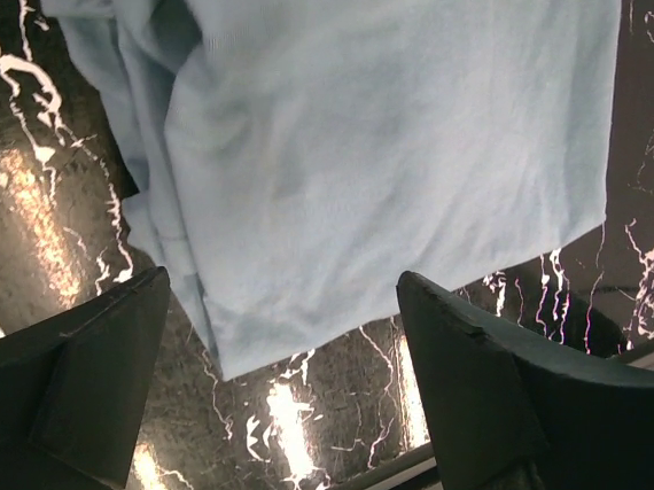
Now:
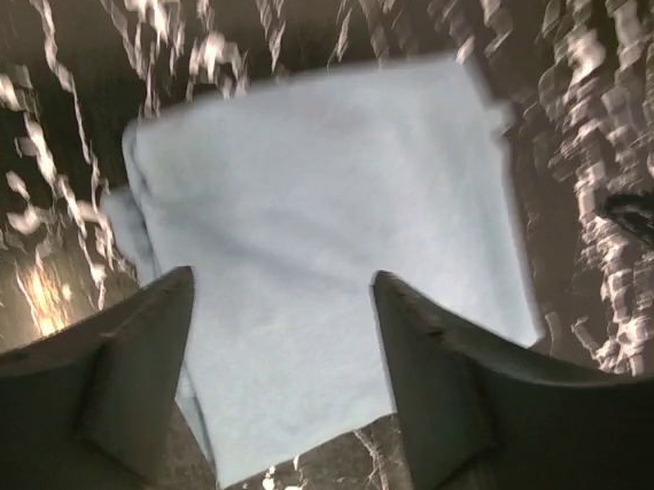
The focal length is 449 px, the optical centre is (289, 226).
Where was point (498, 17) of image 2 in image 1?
out of view
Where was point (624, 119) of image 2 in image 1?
out of view
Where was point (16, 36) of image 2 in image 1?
out of view
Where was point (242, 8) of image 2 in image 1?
out of view
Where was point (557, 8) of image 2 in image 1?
out of view
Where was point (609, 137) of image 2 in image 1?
out of view
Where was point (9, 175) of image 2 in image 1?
out of view
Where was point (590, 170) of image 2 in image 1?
out of view
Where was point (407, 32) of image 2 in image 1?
out of view
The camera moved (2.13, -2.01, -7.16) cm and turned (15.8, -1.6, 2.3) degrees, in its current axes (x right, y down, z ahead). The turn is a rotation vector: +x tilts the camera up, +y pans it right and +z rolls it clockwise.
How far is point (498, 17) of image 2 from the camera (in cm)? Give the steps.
In image 1: out of view, so can't triangulate
Depth ~ 35.4 cm
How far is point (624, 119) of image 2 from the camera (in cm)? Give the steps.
In image 1: out of view, so can't triangulate
Depth ~ 39.9 cm
